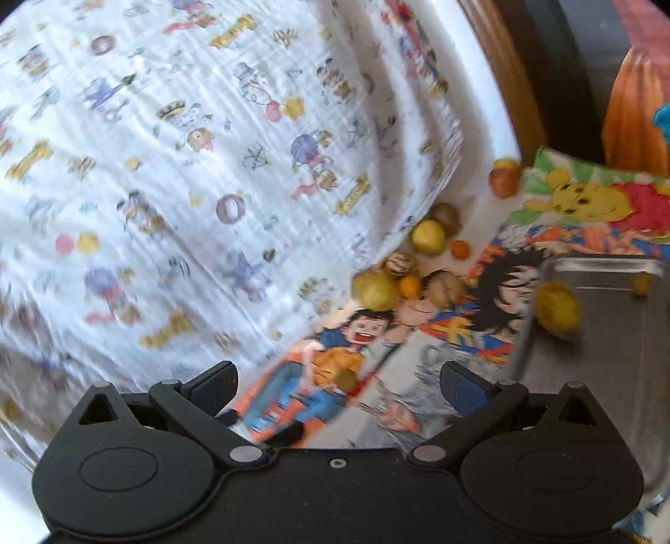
What's the distance to the spot at (199, 46) from the camera position?
=> The depth is 27.3 cm.
As seen in the photo, which lies farther from the camera: the spot at (356, 309) or the spot at (352, 85)?
=> The spot at (356, 309) is further.
is the spot at (208, 352) further away than 20 cm from cam
Return a boolean.
=> True
